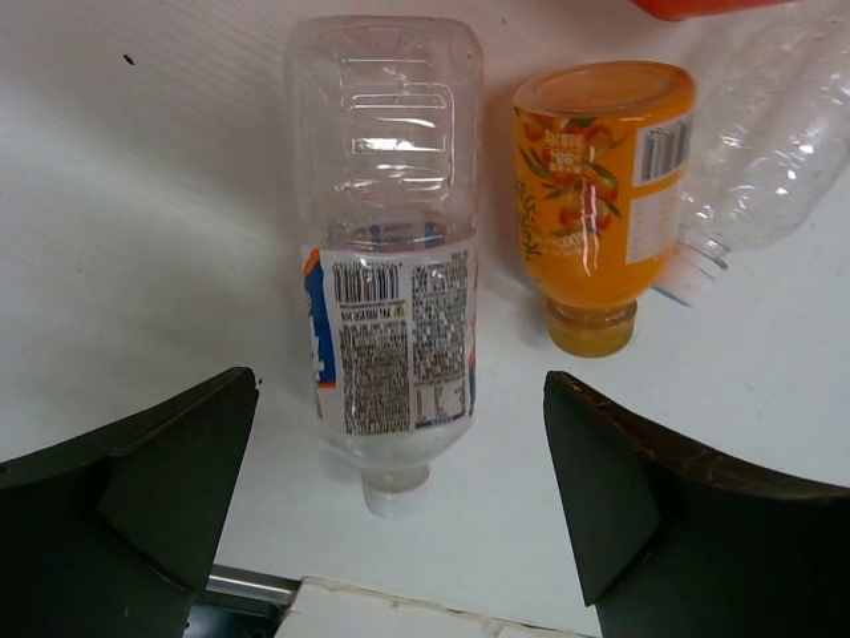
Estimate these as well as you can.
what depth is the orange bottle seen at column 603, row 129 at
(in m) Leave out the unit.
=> 0.165
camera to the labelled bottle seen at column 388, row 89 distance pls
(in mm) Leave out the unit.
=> 210
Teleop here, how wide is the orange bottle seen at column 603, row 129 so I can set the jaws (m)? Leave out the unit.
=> 0.057
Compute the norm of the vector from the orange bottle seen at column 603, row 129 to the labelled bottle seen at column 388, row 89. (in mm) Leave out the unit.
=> 91
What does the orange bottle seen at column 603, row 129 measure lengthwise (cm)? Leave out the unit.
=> 12.2
